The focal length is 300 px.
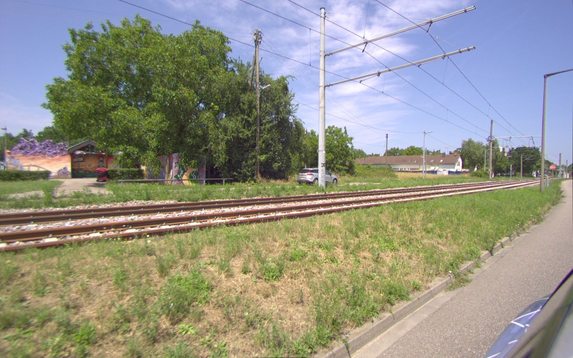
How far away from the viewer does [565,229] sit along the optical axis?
8604 millimetres

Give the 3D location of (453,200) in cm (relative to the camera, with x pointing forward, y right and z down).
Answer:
(990, 570, 79)

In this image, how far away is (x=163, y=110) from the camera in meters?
22.0

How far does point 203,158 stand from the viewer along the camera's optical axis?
2267cm

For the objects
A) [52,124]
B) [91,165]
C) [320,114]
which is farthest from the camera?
[91,165]

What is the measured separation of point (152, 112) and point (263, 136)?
333 inches

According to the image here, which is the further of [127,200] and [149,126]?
[149,126]

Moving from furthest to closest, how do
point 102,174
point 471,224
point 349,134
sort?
point 349,134 > point 102,174 > point 471,224

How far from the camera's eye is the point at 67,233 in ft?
17.3

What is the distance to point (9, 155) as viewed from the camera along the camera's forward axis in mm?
34431

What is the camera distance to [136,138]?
72.7ft

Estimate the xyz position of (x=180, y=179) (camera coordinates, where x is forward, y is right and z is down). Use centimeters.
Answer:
(1912, -662, 24)

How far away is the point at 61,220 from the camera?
6.51 meters

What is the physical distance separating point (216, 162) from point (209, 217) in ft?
51.2

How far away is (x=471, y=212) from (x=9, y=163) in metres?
45.4

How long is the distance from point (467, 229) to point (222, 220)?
18.5 ft

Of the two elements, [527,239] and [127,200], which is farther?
[127,200]

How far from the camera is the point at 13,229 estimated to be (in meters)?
5.44

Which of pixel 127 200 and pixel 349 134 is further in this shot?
pixel 349 134

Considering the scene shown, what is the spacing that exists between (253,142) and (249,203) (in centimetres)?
1337

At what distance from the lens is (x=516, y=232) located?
7.45m

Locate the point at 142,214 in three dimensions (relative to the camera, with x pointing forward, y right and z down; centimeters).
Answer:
(766, -363, 96)

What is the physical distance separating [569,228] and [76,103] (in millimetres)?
26044
